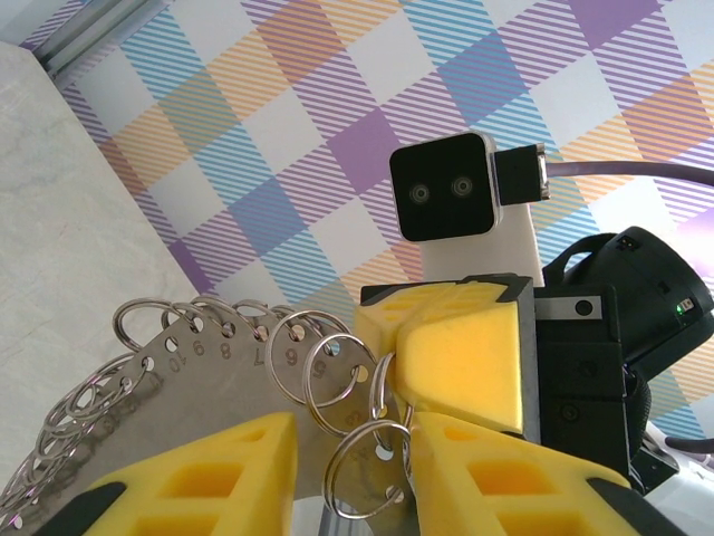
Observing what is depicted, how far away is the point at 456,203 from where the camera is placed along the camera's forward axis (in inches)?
7.08

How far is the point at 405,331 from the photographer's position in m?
0.11

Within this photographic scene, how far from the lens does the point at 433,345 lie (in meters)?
0.10

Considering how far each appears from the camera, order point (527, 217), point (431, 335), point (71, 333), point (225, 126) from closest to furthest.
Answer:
point (431, 335) < point (527, 217) < point (71, 333) < point (225, 126)

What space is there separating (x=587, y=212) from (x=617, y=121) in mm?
123

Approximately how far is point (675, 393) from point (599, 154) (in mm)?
386

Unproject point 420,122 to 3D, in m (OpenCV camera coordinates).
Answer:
(0.095, -0.201, 0.597)

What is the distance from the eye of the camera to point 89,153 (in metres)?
0.55

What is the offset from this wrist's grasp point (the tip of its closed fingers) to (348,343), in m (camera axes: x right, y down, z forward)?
(-0.001, -0.016, 0.022)

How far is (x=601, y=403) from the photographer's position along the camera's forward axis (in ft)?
0.48

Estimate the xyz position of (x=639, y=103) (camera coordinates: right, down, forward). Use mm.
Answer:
(377, -216, 565)

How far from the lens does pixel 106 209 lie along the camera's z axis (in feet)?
1.70

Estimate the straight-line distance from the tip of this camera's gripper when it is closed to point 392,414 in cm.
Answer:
1.7

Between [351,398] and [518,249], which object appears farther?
[518,249]

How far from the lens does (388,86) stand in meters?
0.59

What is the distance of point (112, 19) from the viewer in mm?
576

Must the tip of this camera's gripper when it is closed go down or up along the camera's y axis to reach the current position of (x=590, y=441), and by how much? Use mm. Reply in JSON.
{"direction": "down", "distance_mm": 23}

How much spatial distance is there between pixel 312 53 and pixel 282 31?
0.160 ft

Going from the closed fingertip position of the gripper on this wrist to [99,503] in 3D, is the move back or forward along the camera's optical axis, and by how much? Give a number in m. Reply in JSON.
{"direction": "back", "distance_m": 0.033}

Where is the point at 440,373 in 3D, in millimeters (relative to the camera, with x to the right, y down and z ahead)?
(21, 25, 104)

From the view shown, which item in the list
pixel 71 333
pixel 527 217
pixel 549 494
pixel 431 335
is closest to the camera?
pixel 549 494

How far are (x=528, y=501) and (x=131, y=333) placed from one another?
1.521 ft

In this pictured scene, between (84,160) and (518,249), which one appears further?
(84,160)

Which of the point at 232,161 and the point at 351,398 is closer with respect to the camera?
the point at 351,398

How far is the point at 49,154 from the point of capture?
0.48 meters

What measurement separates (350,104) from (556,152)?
0.939 ft

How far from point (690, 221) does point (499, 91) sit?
319 mm
